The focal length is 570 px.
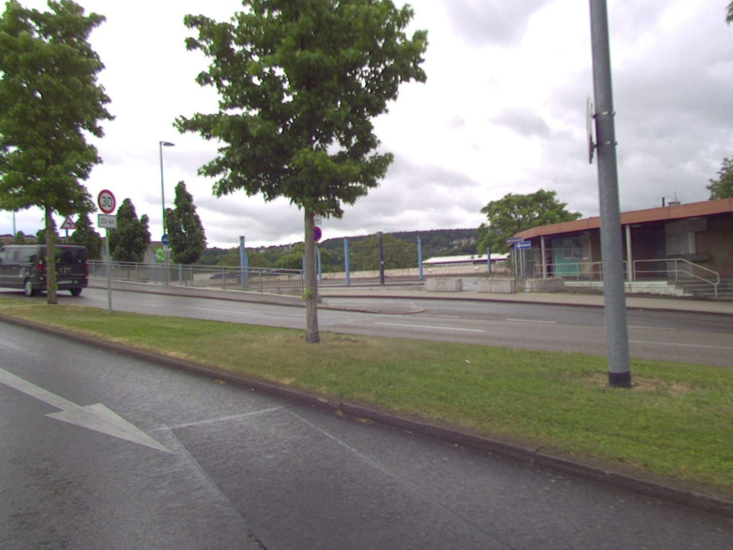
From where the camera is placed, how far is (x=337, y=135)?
29.1ft

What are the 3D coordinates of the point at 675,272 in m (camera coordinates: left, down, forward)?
(-14.91, -0.11, 26.62)

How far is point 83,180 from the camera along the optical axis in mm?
15417

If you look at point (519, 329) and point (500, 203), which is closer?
point (519, 329)

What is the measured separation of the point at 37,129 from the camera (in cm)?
1436

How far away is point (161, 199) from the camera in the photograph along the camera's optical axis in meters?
31.2

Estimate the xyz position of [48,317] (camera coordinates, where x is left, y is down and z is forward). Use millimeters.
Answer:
(6968, 892, 13068)

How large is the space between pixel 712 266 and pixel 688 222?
215cm

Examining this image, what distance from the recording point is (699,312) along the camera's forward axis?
1797 cm

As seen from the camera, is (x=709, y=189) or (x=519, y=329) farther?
(x=709, y=189)

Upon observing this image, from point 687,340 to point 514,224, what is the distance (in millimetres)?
46917

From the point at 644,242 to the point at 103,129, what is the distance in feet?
87.4

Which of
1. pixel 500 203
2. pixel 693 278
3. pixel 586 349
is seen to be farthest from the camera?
pixel 500 203

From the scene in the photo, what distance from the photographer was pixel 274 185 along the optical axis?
29.7 ft

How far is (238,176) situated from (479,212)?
58014 mm

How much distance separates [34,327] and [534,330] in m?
10.7

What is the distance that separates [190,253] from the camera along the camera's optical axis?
2819cm

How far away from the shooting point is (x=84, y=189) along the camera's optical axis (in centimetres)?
1559

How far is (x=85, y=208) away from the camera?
50.8 ft

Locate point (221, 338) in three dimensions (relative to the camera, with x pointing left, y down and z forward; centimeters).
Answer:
(243, 102, 981)

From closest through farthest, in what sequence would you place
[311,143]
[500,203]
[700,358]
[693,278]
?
1. [311,143]
2. [700,358]
3. [693,278]
4. [500,203]

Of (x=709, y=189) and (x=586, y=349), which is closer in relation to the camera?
(x=586, y=349)

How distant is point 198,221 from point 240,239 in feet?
57.2
